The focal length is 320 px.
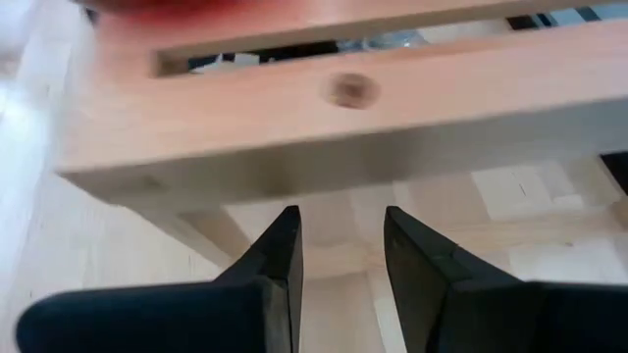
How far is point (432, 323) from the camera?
0.068 m

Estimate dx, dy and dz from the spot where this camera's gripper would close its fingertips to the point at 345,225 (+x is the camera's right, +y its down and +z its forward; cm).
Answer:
(1.3, 1.6, 11.5)

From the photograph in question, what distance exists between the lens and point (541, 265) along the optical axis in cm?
20.5

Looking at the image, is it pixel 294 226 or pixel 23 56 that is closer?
pixel 294 226

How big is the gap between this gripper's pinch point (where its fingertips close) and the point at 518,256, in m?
0.165

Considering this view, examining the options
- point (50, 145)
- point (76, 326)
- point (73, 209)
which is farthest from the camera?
point (50, 145)

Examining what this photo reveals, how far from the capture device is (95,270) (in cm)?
21.7

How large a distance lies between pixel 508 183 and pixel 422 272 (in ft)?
0.661

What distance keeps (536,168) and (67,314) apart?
0.282 meters

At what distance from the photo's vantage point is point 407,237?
0.263 feet

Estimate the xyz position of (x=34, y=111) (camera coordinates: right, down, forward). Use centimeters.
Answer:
(-25.3, -5.9, 28.6)

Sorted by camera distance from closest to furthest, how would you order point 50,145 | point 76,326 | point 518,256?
point 76,326
point 518,256
point 50,145

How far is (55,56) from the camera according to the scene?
0.319m

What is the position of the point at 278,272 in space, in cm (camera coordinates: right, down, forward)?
(-0.7, 2.0, 6.6)

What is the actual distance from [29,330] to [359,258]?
0.627 ft

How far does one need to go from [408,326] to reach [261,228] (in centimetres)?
15.7

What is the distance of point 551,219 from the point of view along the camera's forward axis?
8.62 inches

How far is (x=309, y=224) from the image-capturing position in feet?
0.742

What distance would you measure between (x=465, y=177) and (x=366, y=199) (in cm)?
7.7

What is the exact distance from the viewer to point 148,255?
221 millimetres

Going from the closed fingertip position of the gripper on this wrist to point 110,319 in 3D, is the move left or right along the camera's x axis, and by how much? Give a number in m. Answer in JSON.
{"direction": "left", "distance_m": 0.034}

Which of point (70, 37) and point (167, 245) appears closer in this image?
point (167, 245)

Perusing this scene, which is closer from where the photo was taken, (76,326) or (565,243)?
(76,326)

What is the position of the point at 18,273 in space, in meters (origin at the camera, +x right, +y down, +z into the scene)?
(-0.205, 0.068, 0.219)

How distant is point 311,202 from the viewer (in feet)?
0.767

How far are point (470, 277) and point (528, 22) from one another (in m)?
0.328

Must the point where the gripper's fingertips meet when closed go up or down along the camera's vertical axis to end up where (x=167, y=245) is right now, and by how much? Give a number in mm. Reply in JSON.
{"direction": "down", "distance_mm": 31}
